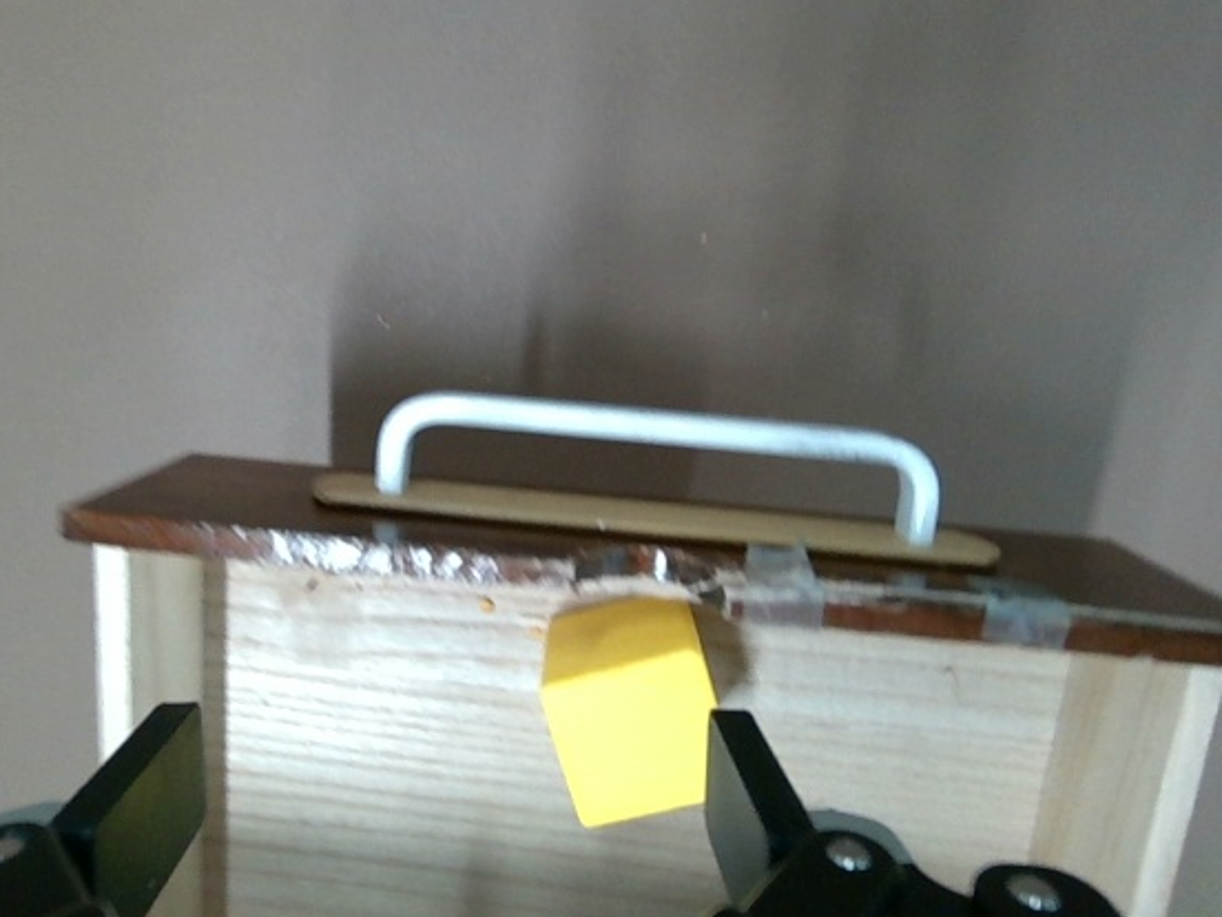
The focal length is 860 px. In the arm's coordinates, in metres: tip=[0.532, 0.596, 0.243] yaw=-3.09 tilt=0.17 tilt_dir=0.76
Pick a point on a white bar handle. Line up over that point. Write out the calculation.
White bar handle: pixel (437, 408)
Where the gripper would land: (509, 581)
Error right in the picture ≈ -0.026 m
Error up in the picture ≈ 0.039 m
Picture right, in the arm's axes = (cos(yaw), sin(yaw)) = (cos(-3.09), sin(-3.09)) = (-0.999, -0.052)
Picture up, in the arm's axes = (-sin(yaw), cos(yaw)) = (0.052, -0.999)
Move = error right × picture right + error up × picture up = -0.026 × (-0.999, -0.052) + 0.039 × (0.052, -0.999) = (0.028, -0.038) m
Goal = tip + move = (0.532, 0.596) + (0.028, -0.038) = (0.560, 0.558) m
Distance to move = √(0.028² + (-0.038)²) = 0.047 m
Lined up before moving (within 0.02 m)? 0.047 ≥ 0.02, so no
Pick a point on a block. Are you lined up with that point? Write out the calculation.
Block: pixel (629, 696)
Where the gripper would land: (509, 581)
Error right in the picture ≈ 0.033 m
Error up in the picture ≈ -0.043 m
Picture right, in the arm's axes = (cos(yaw), sin(yaw)) = (cos(-3.09), sin(-3.09)) = (-0.999, -0.052)
Picture up, in the arm's axes = (-sin(yaw), cos(yaw)) = (0.052, -0.999)
Move = error right × picture right + error up × picture up = 0.033 × (-0.999, -0.052) + (-0.043) × (0.052, -0.999) = (-0.035, 0.041) m
Goal = tip + move = (0.532, 0.596) + (-0.035, 0.041) = (0.497, 0.637) m
Distance to move = √((-0.035)² + 0.041²) = 0.054 m
Lined up (within 0.02 m)? 0.054 ≥ 0.02, so no
